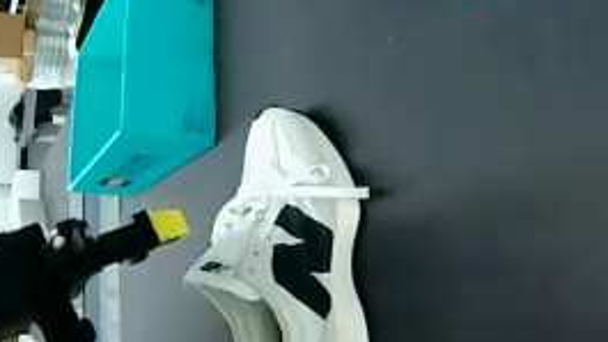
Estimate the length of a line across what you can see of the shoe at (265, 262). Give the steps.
Physical span ≈ 13.4 cm
Edge pixels: (195, 264), (351, 260)
Span in the image = √((351 - 195)² + (264 - 260)²) = 156 px
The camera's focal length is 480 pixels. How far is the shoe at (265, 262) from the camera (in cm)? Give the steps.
Depth = focal length × physical span / span in the image = 480 × 13.4 / 156 = 41.2 cm
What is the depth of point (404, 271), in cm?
37.0
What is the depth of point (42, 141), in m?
4.005
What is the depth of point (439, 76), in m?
0.345
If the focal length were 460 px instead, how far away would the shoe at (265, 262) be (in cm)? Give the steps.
Depth = focal length × physical span / span in the image = 460 × 13.4 / 156 = 39.5 cm
